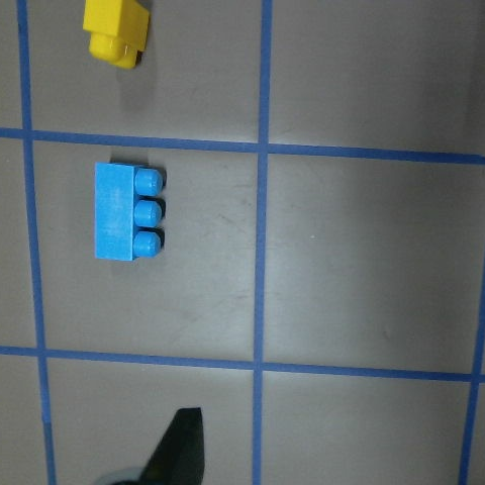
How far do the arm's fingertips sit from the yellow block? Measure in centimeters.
39.2 cm

